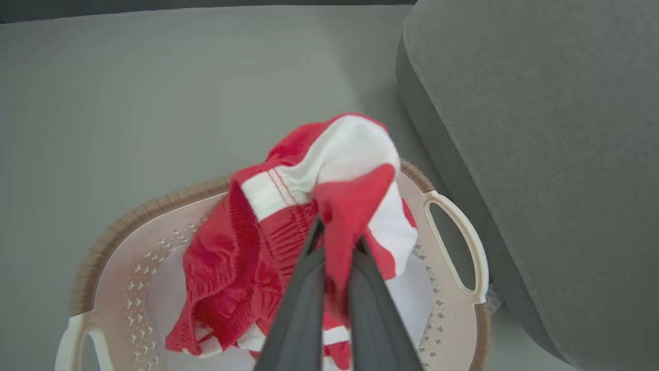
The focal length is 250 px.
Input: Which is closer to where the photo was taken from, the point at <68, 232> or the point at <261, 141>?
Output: point at <68, 232>
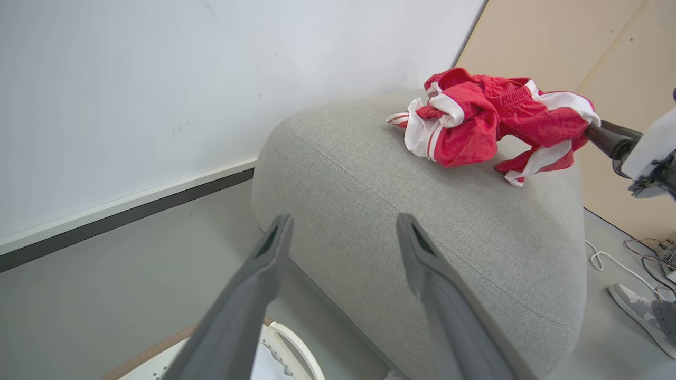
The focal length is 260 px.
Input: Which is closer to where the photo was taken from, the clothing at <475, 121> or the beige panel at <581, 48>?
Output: clothing
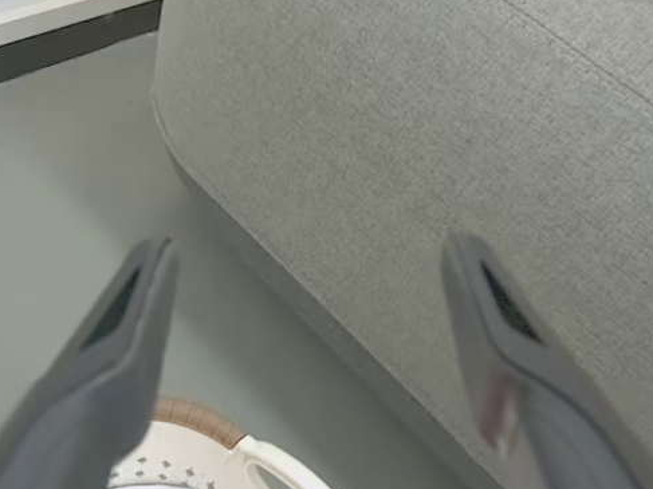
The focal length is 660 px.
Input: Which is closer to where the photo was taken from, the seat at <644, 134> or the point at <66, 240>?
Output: seat at <644, 134>
